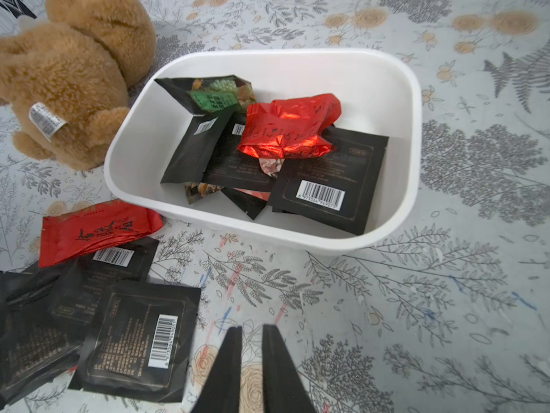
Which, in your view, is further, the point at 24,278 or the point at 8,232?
the point at 8,232

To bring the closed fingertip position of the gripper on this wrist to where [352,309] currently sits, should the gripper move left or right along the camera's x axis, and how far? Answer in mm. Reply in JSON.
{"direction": "right", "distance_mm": 67}

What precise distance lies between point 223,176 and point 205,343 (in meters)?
0.133

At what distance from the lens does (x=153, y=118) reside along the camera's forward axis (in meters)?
0.233

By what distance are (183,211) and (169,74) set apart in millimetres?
162

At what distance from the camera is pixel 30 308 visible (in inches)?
6.87

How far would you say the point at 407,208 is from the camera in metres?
0.141

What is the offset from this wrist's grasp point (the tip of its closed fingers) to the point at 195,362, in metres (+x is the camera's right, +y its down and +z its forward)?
(-0.053, 0.063, 0.080)

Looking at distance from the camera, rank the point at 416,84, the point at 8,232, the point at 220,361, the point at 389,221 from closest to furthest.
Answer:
the point at 220,361 → the point at 389,221 → the point at 416,84 → the point at 8,232

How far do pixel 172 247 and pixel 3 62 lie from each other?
0.710 ft

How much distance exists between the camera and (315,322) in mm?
180

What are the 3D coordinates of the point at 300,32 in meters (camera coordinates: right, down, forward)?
(0.033, -0.225, 0.327)

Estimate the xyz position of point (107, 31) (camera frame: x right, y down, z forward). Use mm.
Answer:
(-204, -198, 261)

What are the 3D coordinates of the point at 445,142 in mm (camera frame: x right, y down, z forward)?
(155, -55, 229)

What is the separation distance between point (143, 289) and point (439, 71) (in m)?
0.360

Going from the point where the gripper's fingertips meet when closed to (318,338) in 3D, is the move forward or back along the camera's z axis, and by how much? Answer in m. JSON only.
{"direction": "forward", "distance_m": 0.081}

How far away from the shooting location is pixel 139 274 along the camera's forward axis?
20.6 cm

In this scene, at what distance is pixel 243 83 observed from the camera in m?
0.203

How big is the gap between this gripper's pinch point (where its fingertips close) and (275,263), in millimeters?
108

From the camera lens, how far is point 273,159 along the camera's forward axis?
218mm

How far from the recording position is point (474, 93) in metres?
0.247

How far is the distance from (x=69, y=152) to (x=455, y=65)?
0.422 meters

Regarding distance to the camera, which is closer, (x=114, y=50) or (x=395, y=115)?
(x=395, y=115)

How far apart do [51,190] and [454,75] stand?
490 millimetres

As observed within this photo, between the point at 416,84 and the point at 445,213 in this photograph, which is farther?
the point at 445,213

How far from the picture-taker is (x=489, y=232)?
0.635ft

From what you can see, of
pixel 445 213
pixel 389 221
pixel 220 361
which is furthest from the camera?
pixel 445 213
